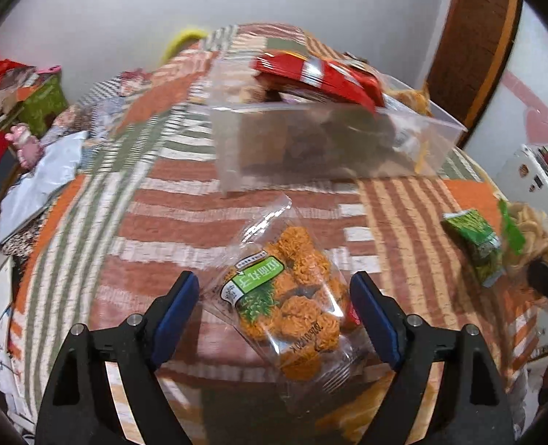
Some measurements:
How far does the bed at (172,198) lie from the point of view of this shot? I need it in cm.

The depth of the bed at (172,198) is 17.6 cm.

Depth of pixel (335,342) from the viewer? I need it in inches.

The distance between the lens and pixel (335,342) is 3.7 in.

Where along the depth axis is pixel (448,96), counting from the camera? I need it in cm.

The range from the camera to pixel (448,96) is 133.0 cm.

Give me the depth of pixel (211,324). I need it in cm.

Along the camera's viewing axis, pixel (211,324) is 11.7 cm out.

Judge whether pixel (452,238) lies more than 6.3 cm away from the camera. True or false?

true

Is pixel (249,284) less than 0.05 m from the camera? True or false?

false

